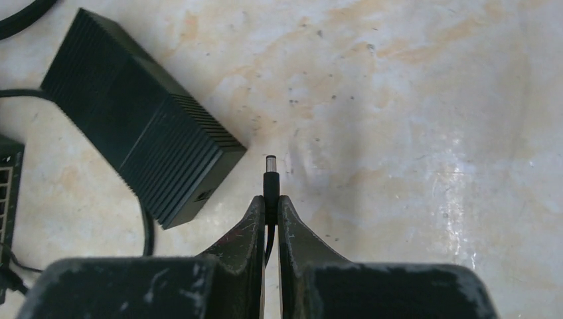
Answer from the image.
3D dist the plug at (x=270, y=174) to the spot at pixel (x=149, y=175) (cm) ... 8.1
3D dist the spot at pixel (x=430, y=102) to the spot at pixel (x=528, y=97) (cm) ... 4.2
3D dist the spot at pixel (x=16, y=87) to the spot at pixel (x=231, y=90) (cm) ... 20.9
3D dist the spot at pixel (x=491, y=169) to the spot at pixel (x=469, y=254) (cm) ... 4.5
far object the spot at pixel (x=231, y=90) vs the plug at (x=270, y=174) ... spot at pixel (x=231, y=90)
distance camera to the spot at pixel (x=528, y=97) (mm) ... 135
